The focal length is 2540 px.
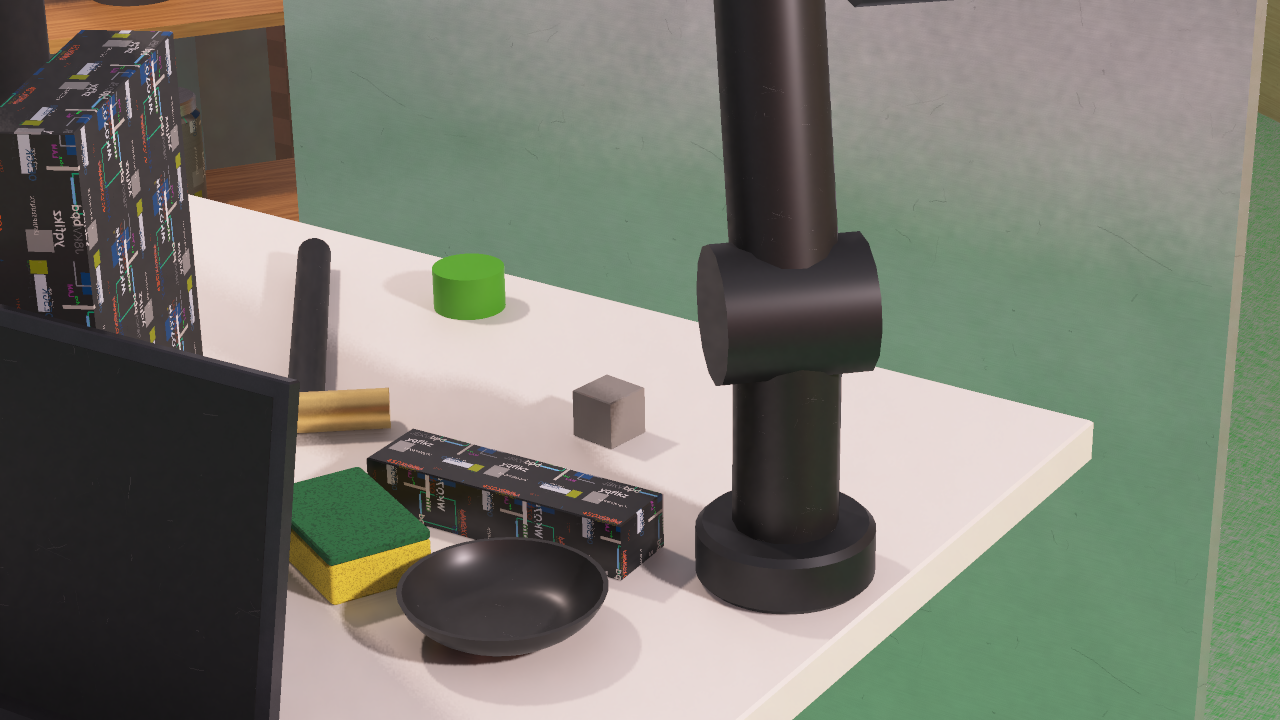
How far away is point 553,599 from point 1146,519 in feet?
2.057

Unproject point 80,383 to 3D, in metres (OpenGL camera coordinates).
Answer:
(-0.277, -0.012, -1.255)

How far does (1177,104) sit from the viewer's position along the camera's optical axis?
175.9 centimetres

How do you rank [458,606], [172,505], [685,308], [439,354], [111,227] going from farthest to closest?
1. [685,308]
2. [439,354]
3. [458,606]
4. [111,227]
5. [172,505]

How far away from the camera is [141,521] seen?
124.9cm

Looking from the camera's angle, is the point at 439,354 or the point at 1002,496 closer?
the point at 1002,496

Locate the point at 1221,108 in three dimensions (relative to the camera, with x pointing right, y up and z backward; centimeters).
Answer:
(39.9, 17.2, -174.1)

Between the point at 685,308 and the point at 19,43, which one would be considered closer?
the point at 19,43

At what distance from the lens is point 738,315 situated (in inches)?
53.30

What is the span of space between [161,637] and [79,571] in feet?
0.193

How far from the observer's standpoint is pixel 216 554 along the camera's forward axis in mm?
1228

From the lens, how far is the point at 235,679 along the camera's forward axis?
1235mm

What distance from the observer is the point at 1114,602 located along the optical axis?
1.933 meters

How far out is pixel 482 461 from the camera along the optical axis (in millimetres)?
1524

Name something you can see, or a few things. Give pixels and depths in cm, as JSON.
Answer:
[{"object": "hammer", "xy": [313, 355], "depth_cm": 170.0}, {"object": "bowl", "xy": [502, 595], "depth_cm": 143.9}]

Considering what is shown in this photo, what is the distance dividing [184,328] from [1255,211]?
3.408 m

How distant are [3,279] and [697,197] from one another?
809 millimetres

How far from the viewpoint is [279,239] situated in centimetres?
196.4
